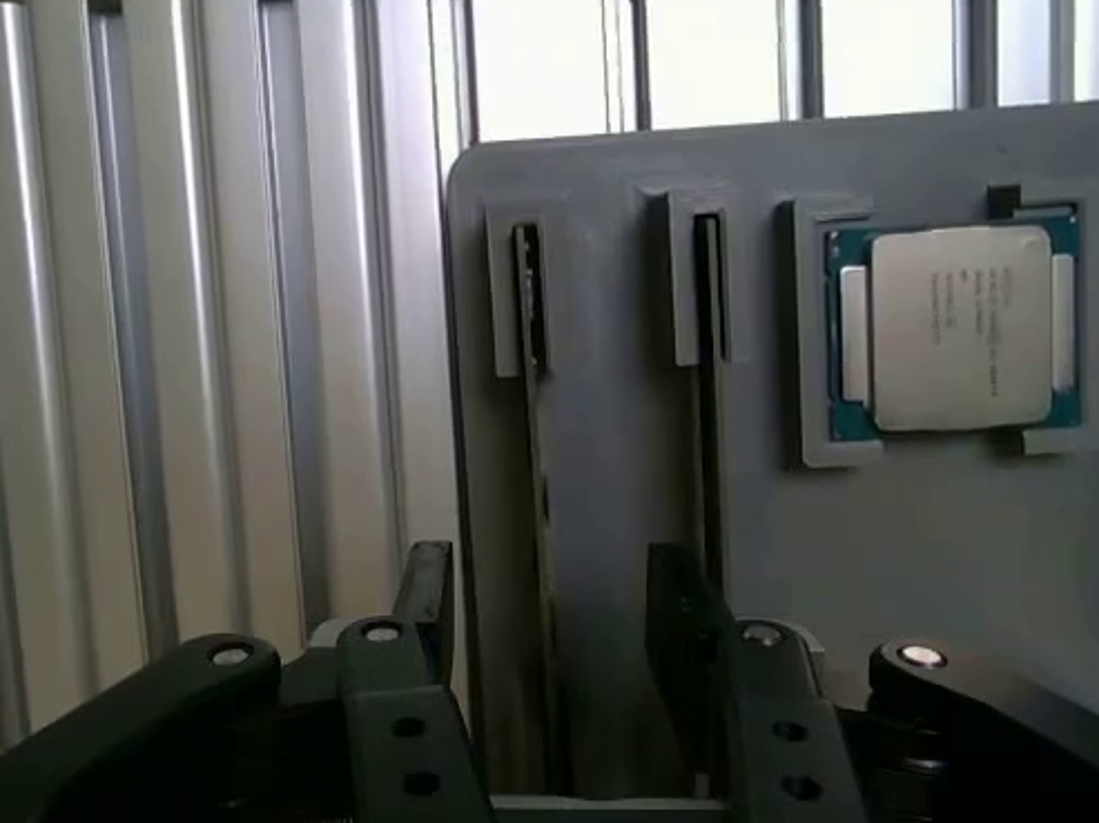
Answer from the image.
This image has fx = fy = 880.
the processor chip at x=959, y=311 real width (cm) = 3.7
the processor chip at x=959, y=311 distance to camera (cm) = 18.2
